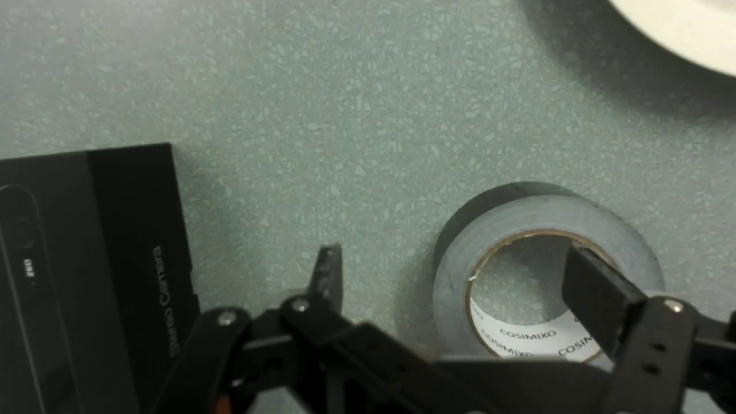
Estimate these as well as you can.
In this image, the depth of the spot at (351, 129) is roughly 10.9 in.
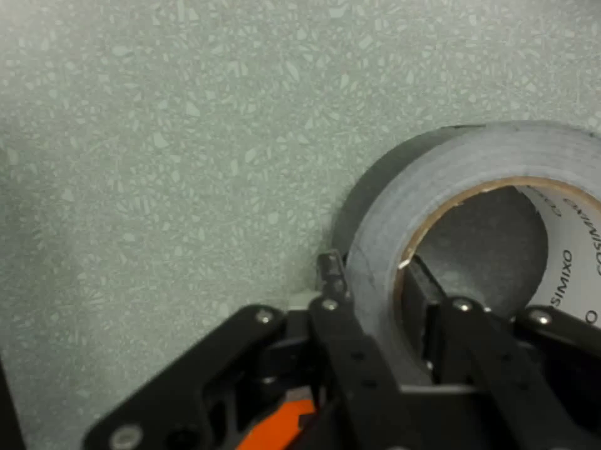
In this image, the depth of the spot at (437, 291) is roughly 5.4 in.
